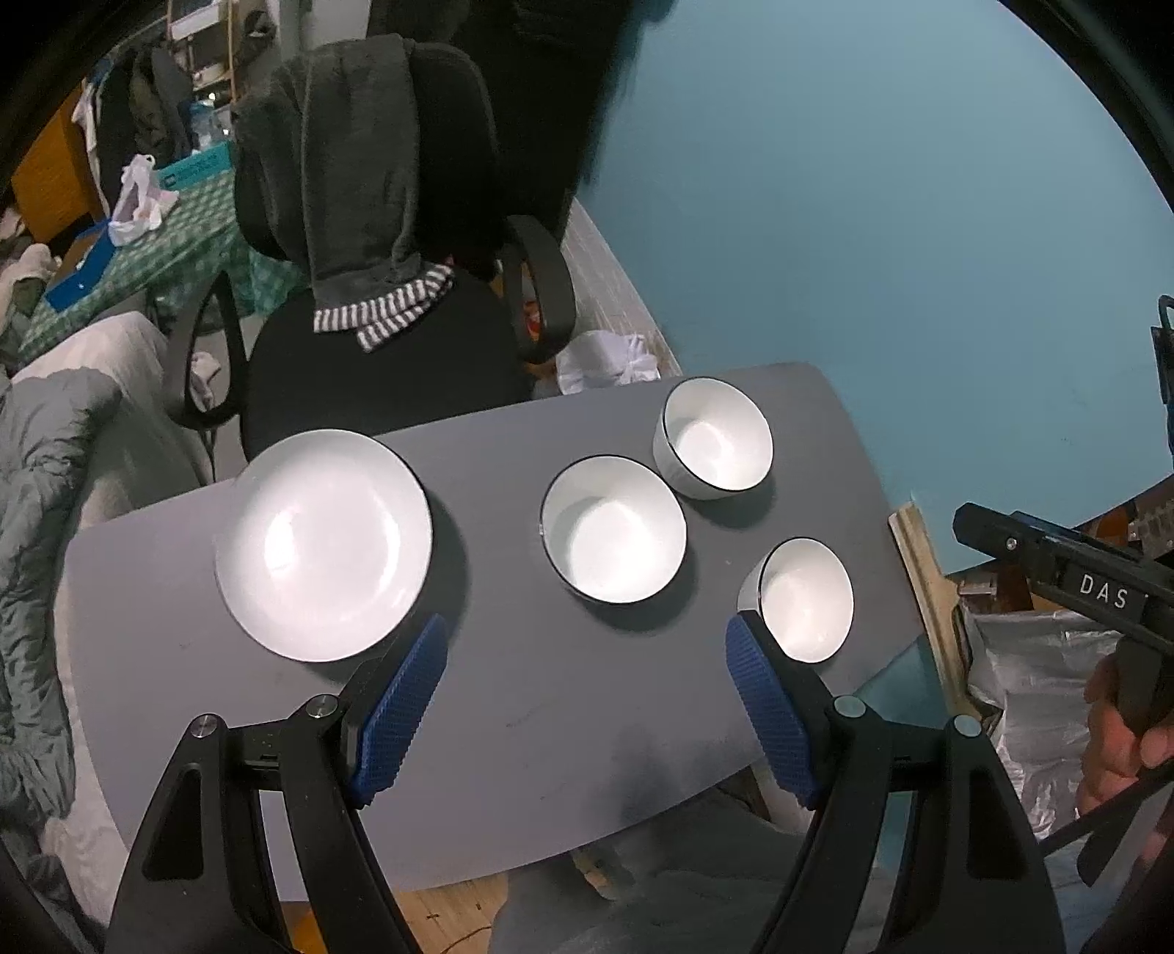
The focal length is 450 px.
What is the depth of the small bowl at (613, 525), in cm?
34.3
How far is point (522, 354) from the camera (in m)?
0.660
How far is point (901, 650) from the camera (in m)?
0.396
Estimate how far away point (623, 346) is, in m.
0.827
